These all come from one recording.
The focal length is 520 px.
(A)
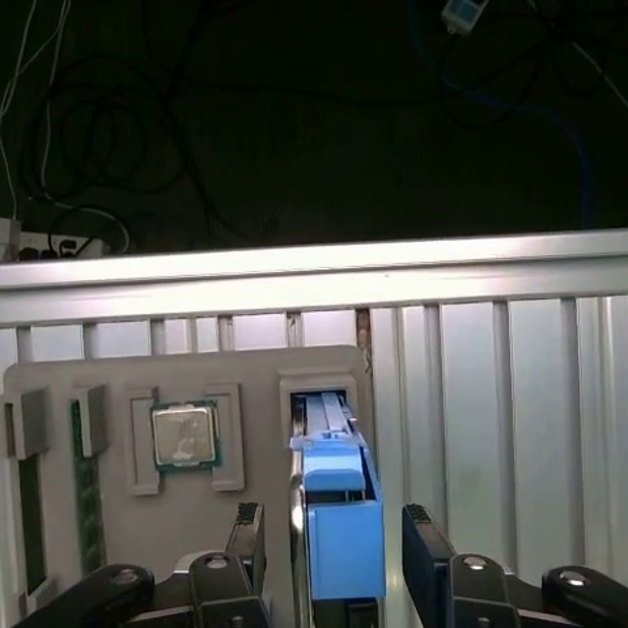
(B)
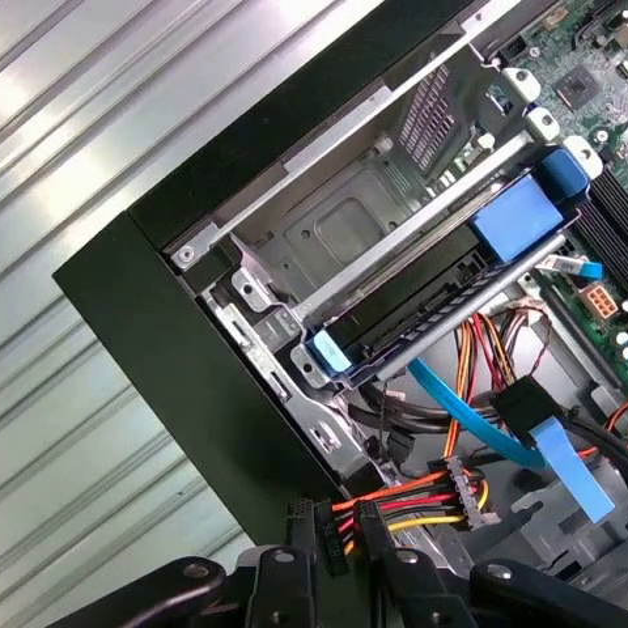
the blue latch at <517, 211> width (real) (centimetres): 2.7
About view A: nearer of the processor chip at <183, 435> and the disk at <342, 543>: disk
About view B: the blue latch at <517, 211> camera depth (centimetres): 18.4
